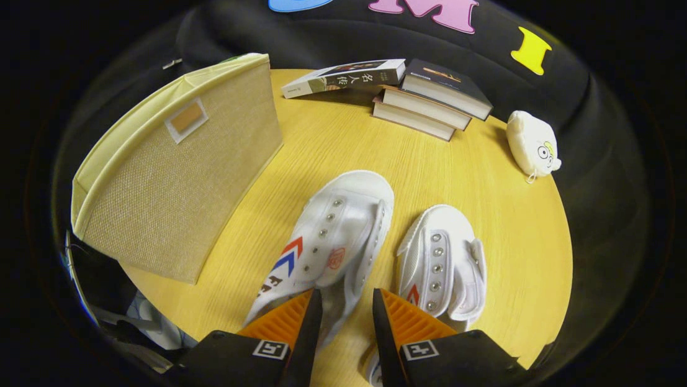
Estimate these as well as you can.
How far off is the spot at pixel (391, 230) from whoever took this picture?

23.0 cm.

Please report the distance between the lens and the spot at pixel (480, 95).

27.7 cm.

What is the Euclidean distance between the spot at pixel (255, 153) and the spot at pixel (480, 95)?

40.5 cm.

I want the one farther from the camera, the spot at pixel (482, 326) or the spot at pixel (255, 153).

The spot at pixel (255, 153).

For this image, determine the depth of the spot at pixel (373, 274).

19.6 cm.

Length of the straight line joining the spot at pixel (388, 112) and the spot at pixel (391, 230)?

26.5 cm.

Please compute the straight-line distance between the spot at pixel (482, 326) and the spot at pixel (237, 114).

39.3 cm.

